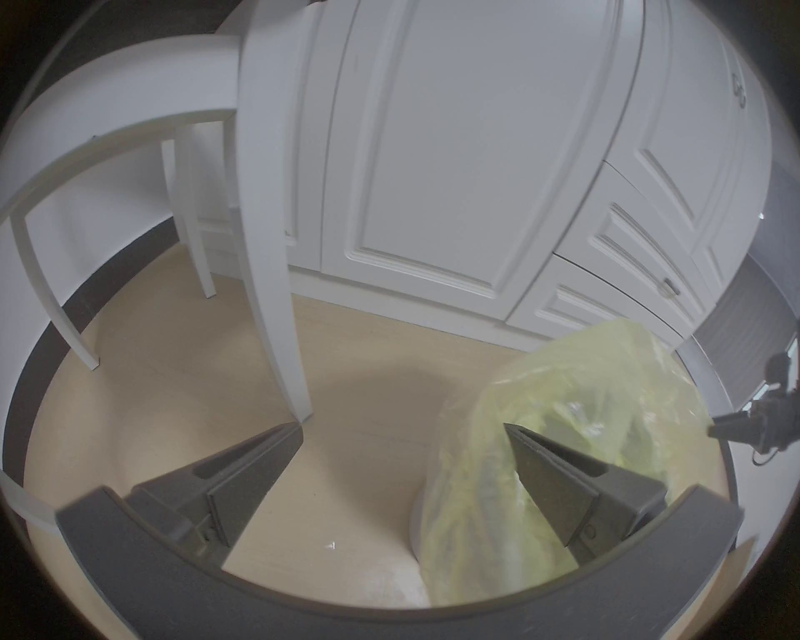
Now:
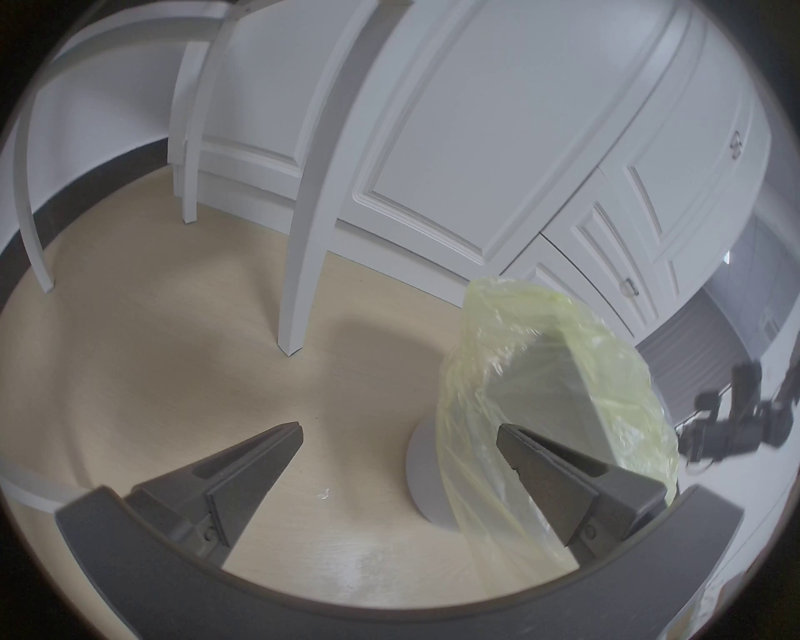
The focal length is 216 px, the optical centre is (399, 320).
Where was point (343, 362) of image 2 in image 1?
[351, 424]
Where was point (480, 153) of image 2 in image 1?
[464, 183]
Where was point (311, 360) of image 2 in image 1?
[322, 425]
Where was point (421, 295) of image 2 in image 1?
[437, 336]
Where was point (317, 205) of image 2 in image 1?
[268, 327]
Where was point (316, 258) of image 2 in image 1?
[292, 357]
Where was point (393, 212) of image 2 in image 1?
[389, 263]
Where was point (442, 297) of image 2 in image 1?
[460, 334]
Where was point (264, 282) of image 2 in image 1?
hidden
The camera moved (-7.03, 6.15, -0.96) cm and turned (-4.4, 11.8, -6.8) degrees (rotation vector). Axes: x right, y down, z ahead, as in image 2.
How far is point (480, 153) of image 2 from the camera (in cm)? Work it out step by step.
In image 1: (464, 183)
Lens distortion: too large to triangulate
Depth ≈ 28.9 cm
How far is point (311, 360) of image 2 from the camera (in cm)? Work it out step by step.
In image 1: (322, 425)
Lens distortion: too large to triangulate
Depth ≈ 28.3 cm
